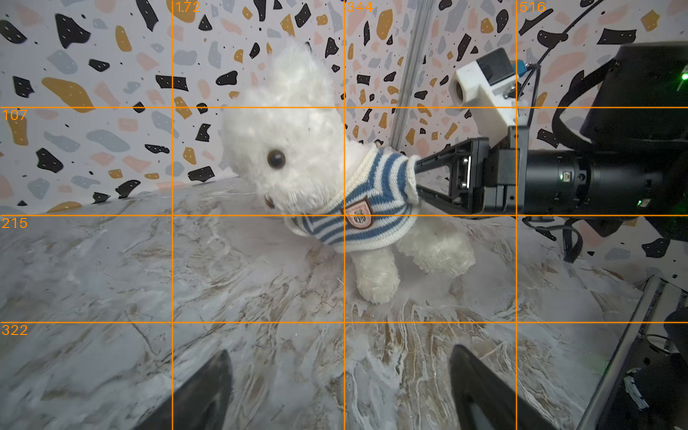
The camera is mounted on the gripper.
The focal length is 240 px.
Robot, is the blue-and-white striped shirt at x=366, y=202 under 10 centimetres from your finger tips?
no
